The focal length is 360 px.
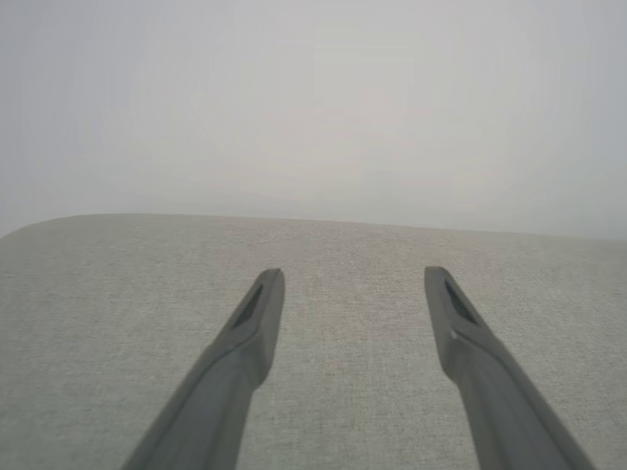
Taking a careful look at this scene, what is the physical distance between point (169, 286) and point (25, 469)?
13.9 centimetres

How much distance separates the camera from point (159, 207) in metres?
0.595

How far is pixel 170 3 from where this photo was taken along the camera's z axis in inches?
17.05

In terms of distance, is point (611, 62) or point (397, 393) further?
point (611, 62)

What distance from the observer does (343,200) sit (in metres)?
0.584

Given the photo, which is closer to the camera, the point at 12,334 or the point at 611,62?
the point at 12,334

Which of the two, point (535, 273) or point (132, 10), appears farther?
point (132, 10)

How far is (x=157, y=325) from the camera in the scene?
0.266 m

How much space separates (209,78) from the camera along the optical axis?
1.585ft

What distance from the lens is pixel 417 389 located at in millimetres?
222

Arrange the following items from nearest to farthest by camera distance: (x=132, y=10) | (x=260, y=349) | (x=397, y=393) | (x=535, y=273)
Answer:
1. (x=260, y=349)
2. (x=397, y=393)
3. (x=535, y=273)
4. (x=132, y=10)

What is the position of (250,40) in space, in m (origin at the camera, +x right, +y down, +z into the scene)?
(-0.081, -0.249, 0.455)

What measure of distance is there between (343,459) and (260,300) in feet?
0.471

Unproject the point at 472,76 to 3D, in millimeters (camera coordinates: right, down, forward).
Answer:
(225, -227, 473)

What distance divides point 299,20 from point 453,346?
1.535 feet

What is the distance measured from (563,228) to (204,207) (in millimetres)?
650

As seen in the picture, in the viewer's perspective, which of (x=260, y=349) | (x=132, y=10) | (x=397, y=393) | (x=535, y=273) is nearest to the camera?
(x=260, y=349)

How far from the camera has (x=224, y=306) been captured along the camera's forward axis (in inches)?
11.08

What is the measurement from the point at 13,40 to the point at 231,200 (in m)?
0.333

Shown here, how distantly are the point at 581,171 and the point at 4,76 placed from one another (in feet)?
2.870

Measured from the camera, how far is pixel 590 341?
24.6cm

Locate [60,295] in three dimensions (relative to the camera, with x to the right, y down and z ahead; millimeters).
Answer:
(-193, 47, 294)

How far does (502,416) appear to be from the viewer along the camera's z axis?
2.53 inches
